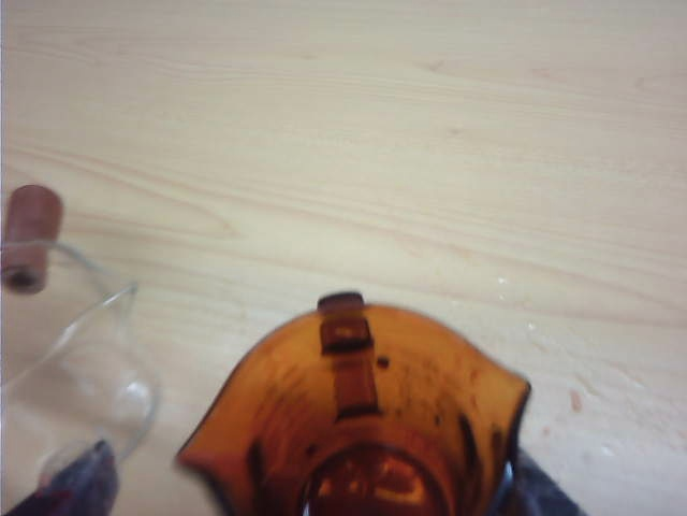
Next, the distance between the point at (171,17) and the point at (645,470). Give it in mm. Roughly is fine. Number only. -> 470
What's the range from the camera to the point at (68,457) (mm)? Roughly is fine. Number only. -> 157
Quick one: how much further out is the point at (121,56) than the point at (12,362) (mm)? Roughly is fine. Number only. -> 198
Report the depth value at the point at (302,224). Give it in mm. Roughly is fine. Number only. -> 228
Estimate how far from the lens the point at (171,17) is. Give it in mm. Roughly is fine. Number only. -> 436
Report the depth value at the point at (645,470). Give it in mm. Roughly is fine. Number only. -> 141
